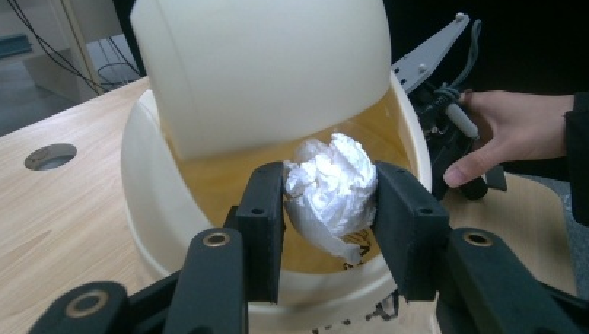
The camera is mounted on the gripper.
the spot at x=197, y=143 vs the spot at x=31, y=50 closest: the spot at x=197, y=143
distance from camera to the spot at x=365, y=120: 0.179 m
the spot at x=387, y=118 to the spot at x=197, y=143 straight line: 0.102 m
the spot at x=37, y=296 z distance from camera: 0.233 m
